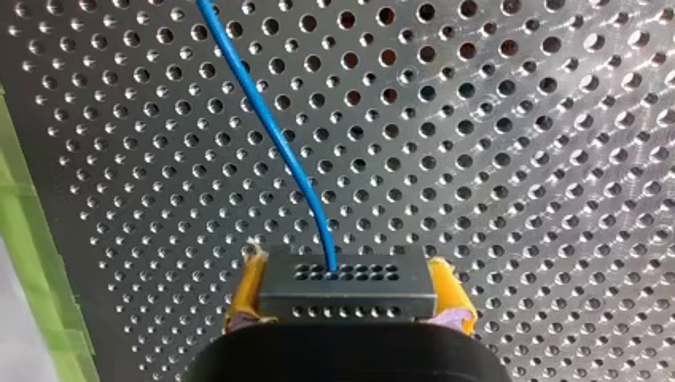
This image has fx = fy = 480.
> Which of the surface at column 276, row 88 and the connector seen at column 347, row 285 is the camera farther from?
The surface at column 276, row 88 is the farther one.
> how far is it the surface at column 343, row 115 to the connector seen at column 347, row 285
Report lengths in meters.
Estimated: 0.169m.
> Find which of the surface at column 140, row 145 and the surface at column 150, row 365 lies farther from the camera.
The surface at column 150, row 365 is deeper.
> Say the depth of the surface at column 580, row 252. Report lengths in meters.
Depth: 0.289m.
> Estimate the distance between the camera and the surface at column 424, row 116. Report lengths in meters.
Its depth is about 0.264m.
